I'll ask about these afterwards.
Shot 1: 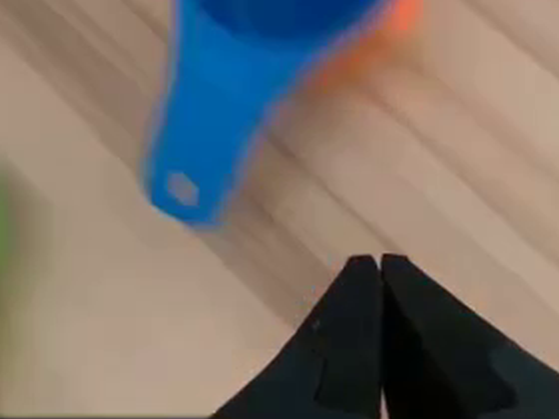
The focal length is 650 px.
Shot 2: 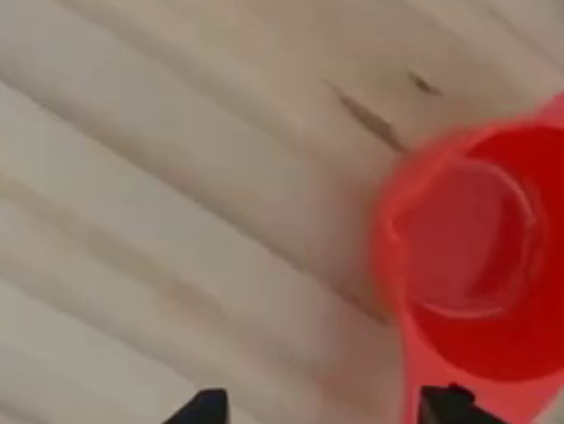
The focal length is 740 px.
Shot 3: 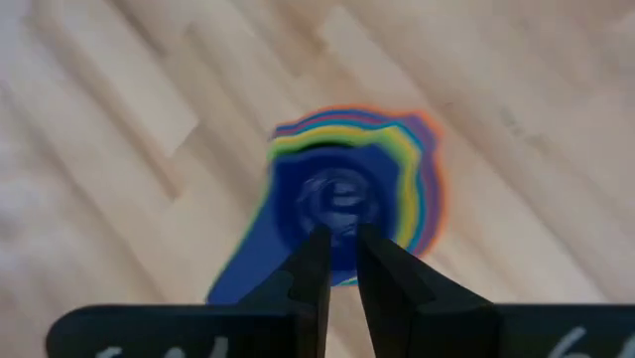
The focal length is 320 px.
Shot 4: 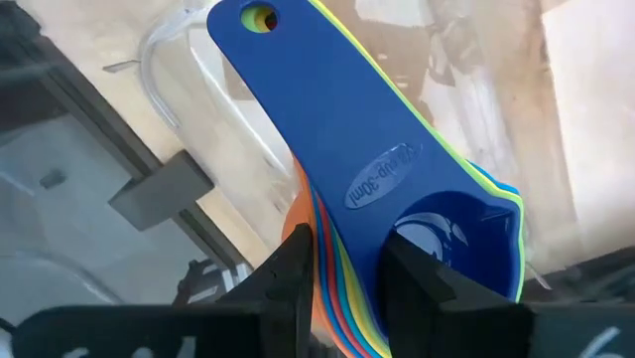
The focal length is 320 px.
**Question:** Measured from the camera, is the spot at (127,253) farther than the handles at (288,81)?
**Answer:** yep

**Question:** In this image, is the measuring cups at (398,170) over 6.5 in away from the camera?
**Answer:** nope

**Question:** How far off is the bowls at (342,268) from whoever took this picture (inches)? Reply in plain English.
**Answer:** From the lens, the bowls at (342,268) is about 3.6 in away.

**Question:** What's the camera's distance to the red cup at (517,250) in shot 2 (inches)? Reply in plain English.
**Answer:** Looking through the camera, the red cup at (517,250) in shot 2 is about 10.0 in away.

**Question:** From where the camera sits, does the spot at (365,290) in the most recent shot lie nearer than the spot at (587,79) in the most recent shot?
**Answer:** yep

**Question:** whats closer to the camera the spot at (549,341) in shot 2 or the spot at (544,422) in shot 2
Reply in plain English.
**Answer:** Between the spot at (549,341) in shot 2 and the spot at (544,422) in shot 2, the one more in the foreground is the spot at (549,341) in shot 2.

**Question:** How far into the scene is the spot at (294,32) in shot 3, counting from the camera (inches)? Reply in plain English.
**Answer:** The distance between the lens and the spot at (294,32) in shot 3 is 7.6 in.

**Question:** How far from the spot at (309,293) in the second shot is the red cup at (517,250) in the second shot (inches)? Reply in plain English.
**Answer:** In the real scene, the red cup at (517,250) in the second shot and the spot at (309,293) in the second shot are separated by 2.9 in, point to point.

